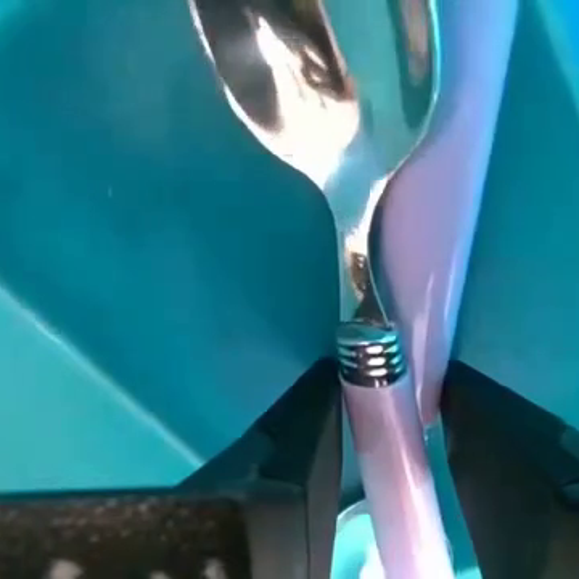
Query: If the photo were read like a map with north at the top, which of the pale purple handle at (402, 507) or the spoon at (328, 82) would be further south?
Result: the pale purple handle
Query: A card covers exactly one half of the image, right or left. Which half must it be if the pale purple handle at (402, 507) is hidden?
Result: right
